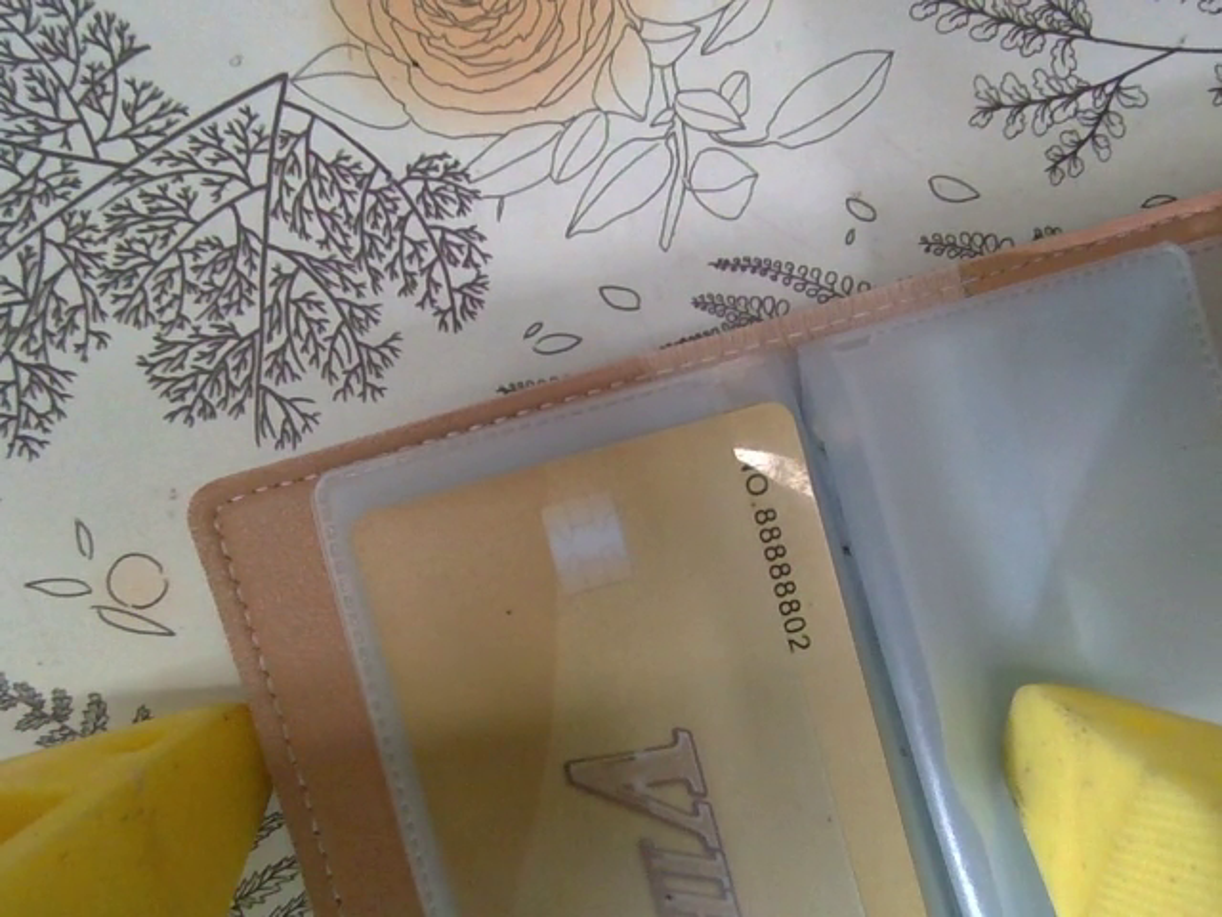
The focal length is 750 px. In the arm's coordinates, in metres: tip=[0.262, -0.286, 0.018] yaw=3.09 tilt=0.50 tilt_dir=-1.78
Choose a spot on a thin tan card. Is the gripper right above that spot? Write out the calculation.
Thin tan card: pixel (631, 688)
Going straight down, the gripper lands at: (631, 732)
Error right in the image ≈ 0.000 m
Error up in the image ≈ 0.007 m
Image right, in the arm's axes = (cos(yaw), sin(yaw)) = (cos(3.09), sin(3.09)) = (-0.999, 0.052)
Image up, in the arm's axes = (-sin(yaw), cos(yaw)) = (-0.052, -0.999)
Move = error right * image right + error up * image up = 0.000 * (-0.999, 0.052) + 0.007 * (-0.052, -0.999) = (0.000, -0.007) m
New position = tip + move = (0.262, -0.286) + (0.000, -0.007) = (0.262, -0.293) m
Length of the move = sqrt(0.000^2 + (-0.007)^2) = 0.007 m
Lined up (within 0.02 m)? 0.007 < 0.02, so yes
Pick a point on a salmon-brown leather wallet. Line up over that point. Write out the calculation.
Salmon-brown leather wallet: pixel (287, 650)
Going straight down, the gripper lands at: (631, 732)
Error right in the image ≈ -0.042 m
Error up in the image ≈ 0.012 m
Image right, in the arm's axes = (cos(yaw), sin(yaw)) = (cos(3.09), sin(3.09)) = (-0.999, 0.052)
Image up, in the arm's axes = (-sin(yaw), cos(yaw)) = (-0.052, -0.999)
Move = error right * image right + error up * image up = -0.042 * (-0.999, 0.052) + 0.012 * (-0.052, -0.999) = (0.041, -0.014) m
New position = tip + move = (0.262, -0.286) + (0.041, -0.014) = (0.303, -0.300) m
Length of the move = sqrt(0.041^2 + (-0.014)^2) = 0.043 m
Lined up already (within 0.02 m)? 0.043 >= 0.02, so no
